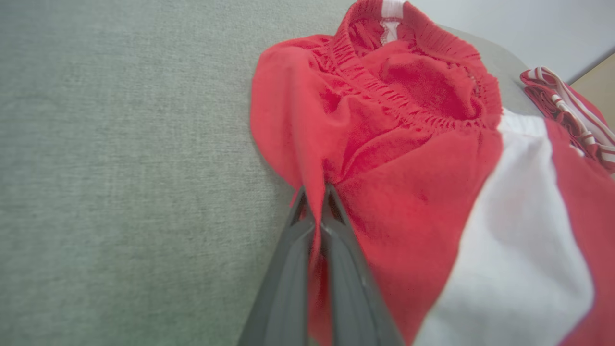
Quick one: depth of point column 264, row 58? Around 0.149 metres.
Measure point column 216, row 210 to point column 97, row 238, straight line. Around 0.045 metres.
With point column 251, row 218 as zero, what's the depth of point column 108, row 28? Around 0.021 metres.
